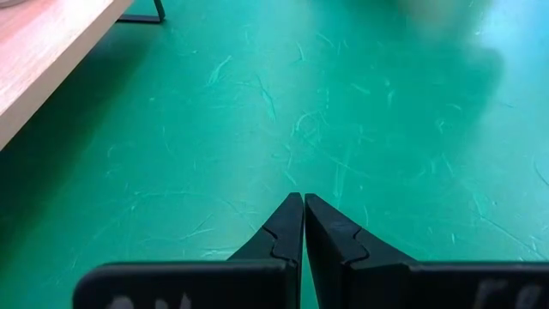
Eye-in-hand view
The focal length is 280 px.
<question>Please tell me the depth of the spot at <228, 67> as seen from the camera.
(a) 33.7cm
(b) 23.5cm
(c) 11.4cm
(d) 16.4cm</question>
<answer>b</answer>
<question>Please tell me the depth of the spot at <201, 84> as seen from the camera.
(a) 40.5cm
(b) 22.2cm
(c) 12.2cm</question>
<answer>b</answer>
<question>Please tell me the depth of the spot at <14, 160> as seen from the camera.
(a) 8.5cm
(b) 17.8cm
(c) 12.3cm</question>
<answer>b</answer>
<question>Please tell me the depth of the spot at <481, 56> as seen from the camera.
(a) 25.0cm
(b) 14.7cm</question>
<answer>a</answer>
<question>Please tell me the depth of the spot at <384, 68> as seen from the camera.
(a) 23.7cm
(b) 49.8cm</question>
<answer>a</answer>
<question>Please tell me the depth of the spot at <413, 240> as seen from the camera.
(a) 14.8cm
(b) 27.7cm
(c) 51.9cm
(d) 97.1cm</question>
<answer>a</answer>
